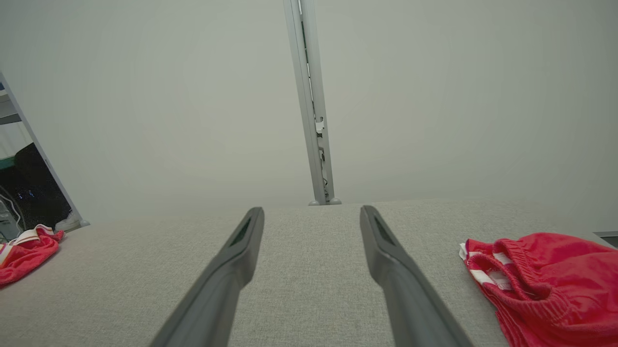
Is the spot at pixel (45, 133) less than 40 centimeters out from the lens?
No

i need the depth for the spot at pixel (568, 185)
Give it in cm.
65.2

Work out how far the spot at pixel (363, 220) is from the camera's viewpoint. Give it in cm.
10.0

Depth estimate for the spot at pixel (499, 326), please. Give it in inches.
7.9

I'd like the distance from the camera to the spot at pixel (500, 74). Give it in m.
0.573

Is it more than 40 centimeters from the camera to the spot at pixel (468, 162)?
Yes

